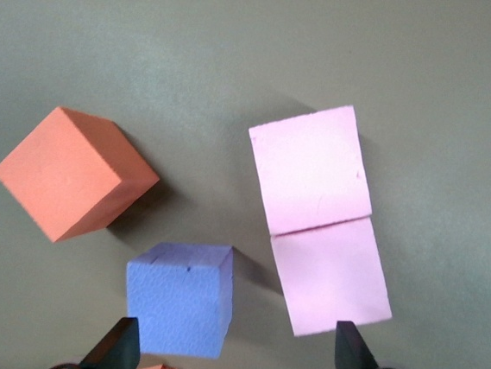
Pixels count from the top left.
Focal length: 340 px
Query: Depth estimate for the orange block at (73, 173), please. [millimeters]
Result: The depth is 203 millimeters.
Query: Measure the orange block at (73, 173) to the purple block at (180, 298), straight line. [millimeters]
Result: That's roughly 101 millimeters.
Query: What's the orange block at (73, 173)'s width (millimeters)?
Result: I'd estimate 84 millimeters.
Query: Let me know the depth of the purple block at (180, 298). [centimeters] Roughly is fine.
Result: Close to 21 centimeters.
